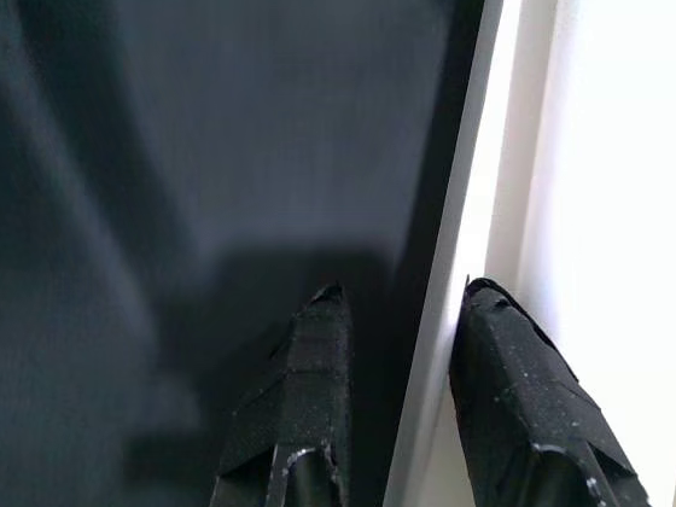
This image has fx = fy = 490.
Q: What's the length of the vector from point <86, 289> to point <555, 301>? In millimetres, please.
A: That's roughly 109 mm.
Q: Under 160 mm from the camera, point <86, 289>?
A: yes
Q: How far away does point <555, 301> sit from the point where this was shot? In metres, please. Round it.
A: Roughly 0.10 m from the viewpoint.
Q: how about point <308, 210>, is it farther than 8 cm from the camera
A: yes
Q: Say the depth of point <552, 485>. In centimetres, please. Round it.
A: 6 cm, roughly.
